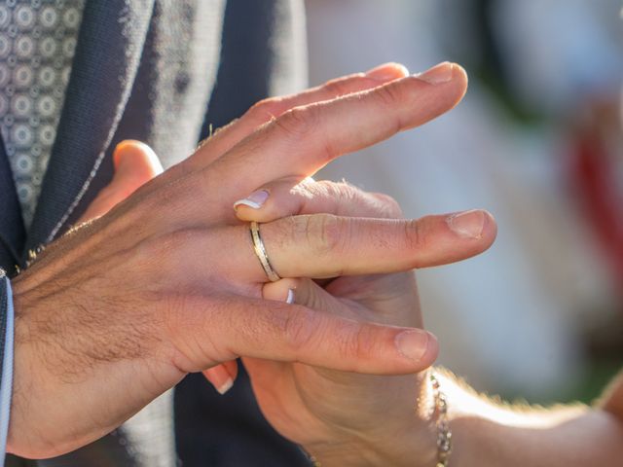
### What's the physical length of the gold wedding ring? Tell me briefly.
My estimate is 2.1 centimeters.

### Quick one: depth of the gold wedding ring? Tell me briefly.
42.2 centimeters.

